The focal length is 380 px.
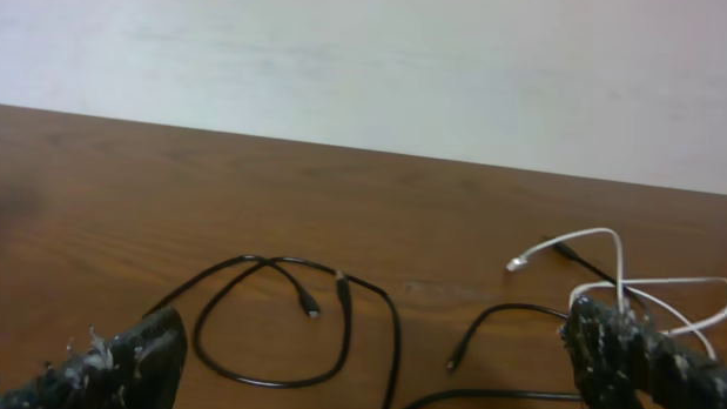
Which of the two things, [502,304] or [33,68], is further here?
[33,68]

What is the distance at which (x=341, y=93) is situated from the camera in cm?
57.6

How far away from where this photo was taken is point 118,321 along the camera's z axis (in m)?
0.297

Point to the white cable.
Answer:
(579,234)

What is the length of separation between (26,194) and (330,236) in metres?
0.356

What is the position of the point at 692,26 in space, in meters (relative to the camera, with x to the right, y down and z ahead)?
(0.415, -0.224, 0.475)

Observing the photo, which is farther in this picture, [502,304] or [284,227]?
[284,227]

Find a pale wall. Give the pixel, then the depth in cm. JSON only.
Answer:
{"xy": [345, 65], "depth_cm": 55.5}

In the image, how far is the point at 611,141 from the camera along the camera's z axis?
21.95 inches

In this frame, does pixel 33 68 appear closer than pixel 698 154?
No

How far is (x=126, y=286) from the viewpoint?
1.079 ft

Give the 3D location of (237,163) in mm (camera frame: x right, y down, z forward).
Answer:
(-179, -58, 544)

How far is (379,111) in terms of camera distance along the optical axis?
0.582 metres

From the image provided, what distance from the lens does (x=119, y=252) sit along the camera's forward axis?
36.5 cm

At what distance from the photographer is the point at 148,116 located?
2.098 feet

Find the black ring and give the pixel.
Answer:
[394,329]

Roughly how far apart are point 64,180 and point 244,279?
1.002 feet

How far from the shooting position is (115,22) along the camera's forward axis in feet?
1.871

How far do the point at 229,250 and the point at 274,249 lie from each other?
44 mm

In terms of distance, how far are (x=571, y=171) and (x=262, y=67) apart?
50.0 cm
